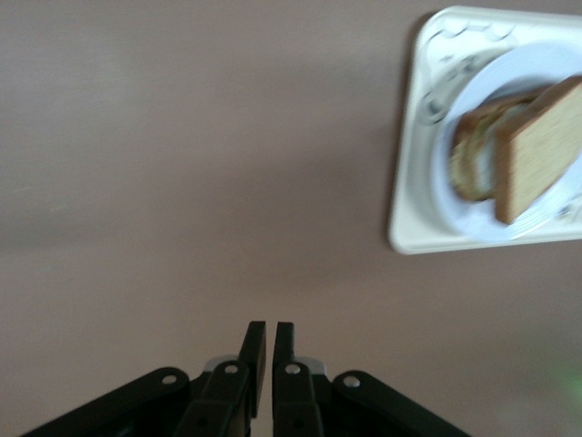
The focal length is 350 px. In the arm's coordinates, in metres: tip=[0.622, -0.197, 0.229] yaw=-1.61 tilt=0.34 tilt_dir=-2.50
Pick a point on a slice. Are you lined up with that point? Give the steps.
Slice: at (536, 150)
Spot straight below the gripper: (236, 209)
Offset right in the picture ≈ 0.278 m
Offset up in the picture ≈ 0.060 m
Picture right, in the arm's axes = (cos(yaw), sin(yaw)) = (cos(-1.61), sin(-1.61)) = (-0.039, -0.999)
Picture up, in the arm's axes = (-sin(yaw), cos(yaw)) = (0.999, -0.039)
Move = offset right · picture right + offset up · picture up = 0.278 · (-0.039, -0.999) + 0.060 · (0.999, -0.039) = (0.049, -0.280) m
Goal = tip + move = (0.622, -0.197) + (0.049, -0.280) = (0.671, -0.477) m
Distance to move = √(0.049² + (-0.280)²) = 0.284 m
Lined up (within 0.02 m)? 0.284 ≥ 0.02, so no
